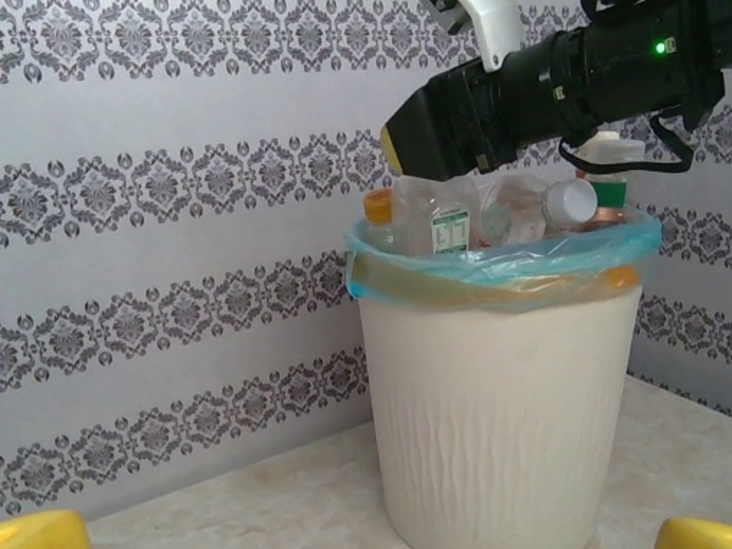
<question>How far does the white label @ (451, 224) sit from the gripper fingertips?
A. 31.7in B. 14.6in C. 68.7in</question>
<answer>B</answer>
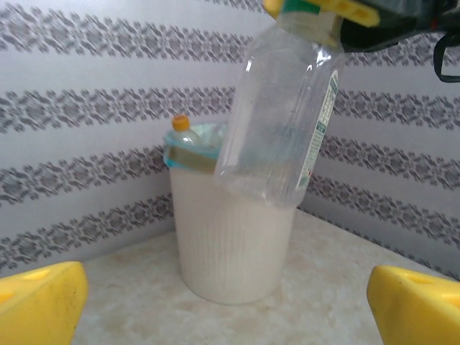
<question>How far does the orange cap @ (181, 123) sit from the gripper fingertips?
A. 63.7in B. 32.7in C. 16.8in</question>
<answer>C</answer>
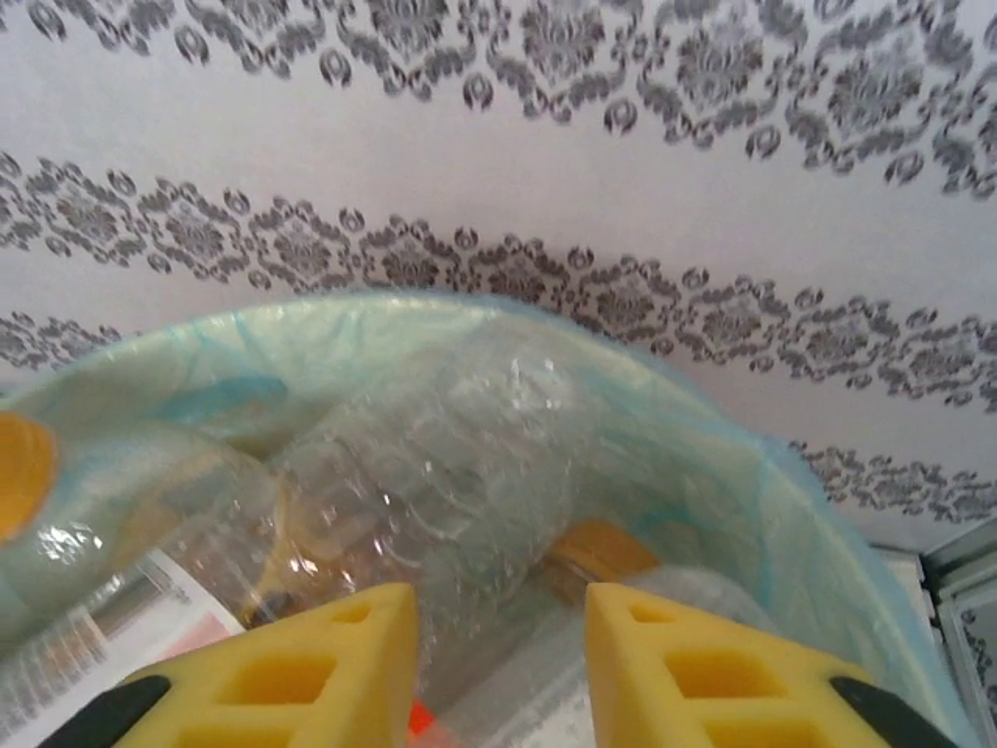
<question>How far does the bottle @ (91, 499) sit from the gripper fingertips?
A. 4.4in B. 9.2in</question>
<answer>A</answer>
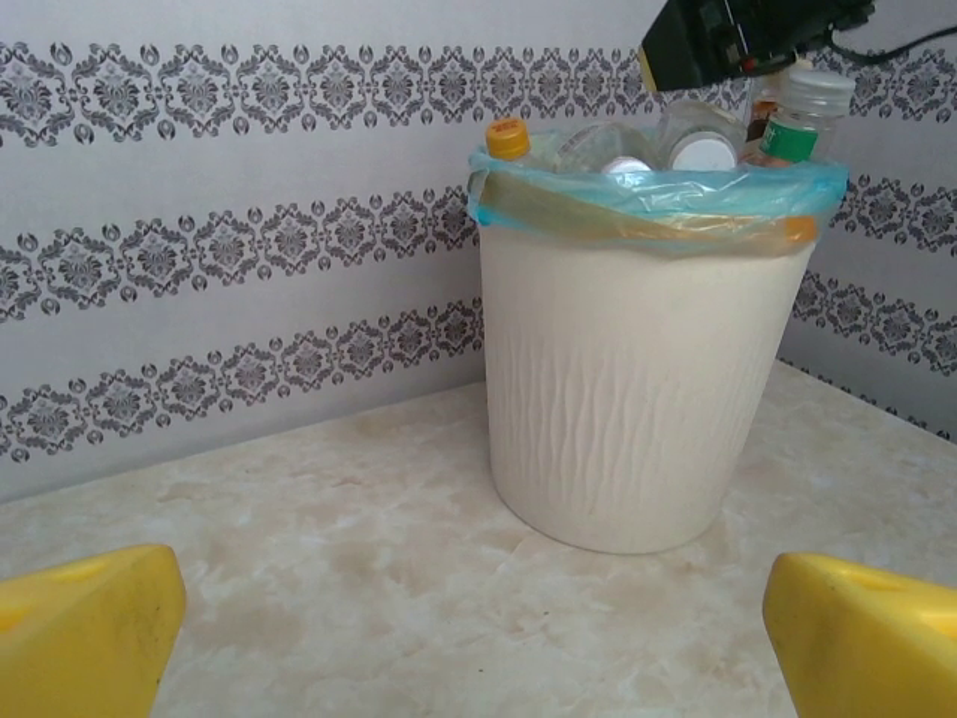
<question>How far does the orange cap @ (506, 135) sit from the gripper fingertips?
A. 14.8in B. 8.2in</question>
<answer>A</answer>
